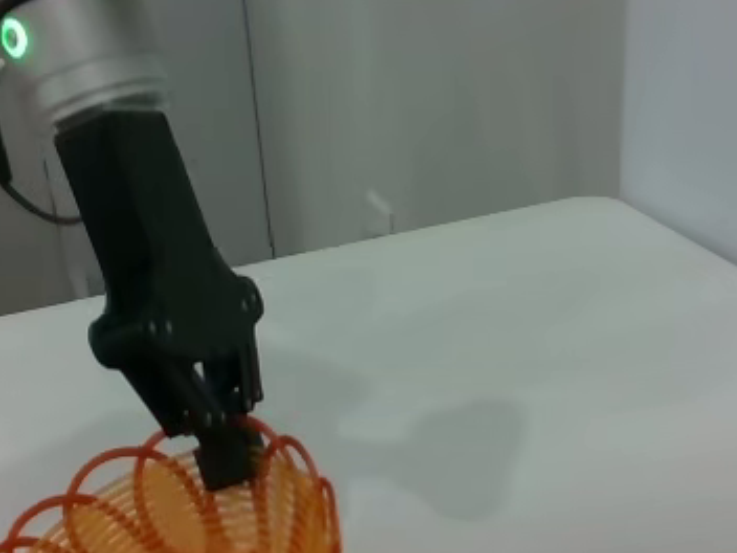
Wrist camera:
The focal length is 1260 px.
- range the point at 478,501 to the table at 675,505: 9 centimeters
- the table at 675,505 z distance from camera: 57 centimeters
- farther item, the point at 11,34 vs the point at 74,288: the point at 74,288
